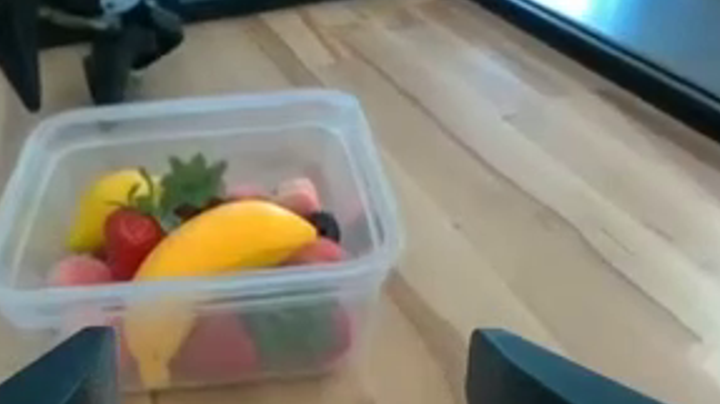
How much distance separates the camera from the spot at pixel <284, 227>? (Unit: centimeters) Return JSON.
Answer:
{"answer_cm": 34.2}
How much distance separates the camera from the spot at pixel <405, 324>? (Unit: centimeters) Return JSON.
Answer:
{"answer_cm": 37.4}
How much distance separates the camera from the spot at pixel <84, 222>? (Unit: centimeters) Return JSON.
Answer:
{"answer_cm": 39.6}
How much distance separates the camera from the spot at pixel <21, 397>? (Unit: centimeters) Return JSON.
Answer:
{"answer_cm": 7.7}
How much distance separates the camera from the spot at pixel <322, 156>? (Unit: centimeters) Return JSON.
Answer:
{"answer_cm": 45.4}
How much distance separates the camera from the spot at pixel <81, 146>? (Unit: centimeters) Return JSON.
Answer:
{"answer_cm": 41.7}
